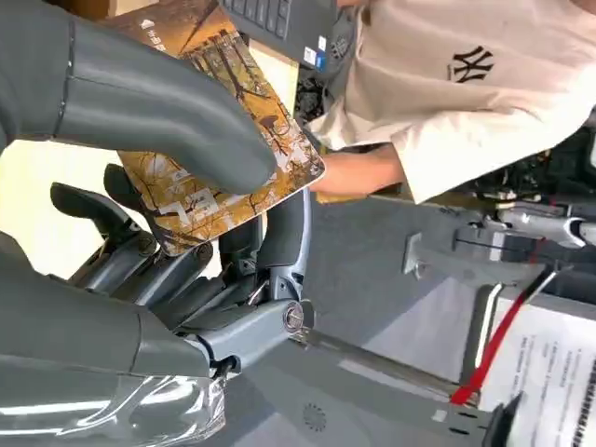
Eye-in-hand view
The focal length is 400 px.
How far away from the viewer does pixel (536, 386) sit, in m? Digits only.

5.673

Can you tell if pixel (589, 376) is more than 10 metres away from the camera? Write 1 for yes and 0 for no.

0

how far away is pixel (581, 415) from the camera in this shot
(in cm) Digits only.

541.9

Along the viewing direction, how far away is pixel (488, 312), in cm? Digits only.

594.0

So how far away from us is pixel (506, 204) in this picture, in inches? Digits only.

67.0

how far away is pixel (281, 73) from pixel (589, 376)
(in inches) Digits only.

258.8

